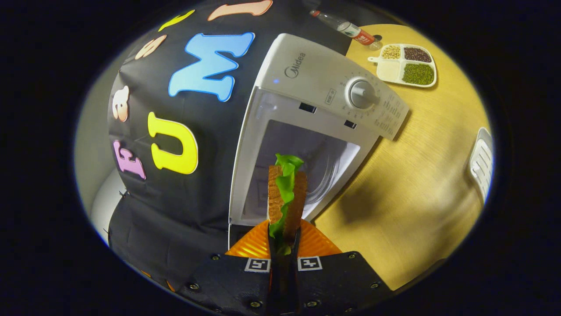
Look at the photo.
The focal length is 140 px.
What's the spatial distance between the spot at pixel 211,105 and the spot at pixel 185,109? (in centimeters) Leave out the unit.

11.6

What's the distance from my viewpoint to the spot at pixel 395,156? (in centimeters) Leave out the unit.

19.7

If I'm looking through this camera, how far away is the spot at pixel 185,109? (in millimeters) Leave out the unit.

416

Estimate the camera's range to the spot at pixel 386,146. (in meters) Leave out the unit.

0.221

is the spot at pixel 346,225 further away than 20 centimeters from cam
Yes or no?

Yes

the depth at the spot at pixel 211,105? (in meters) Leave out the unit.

0.434

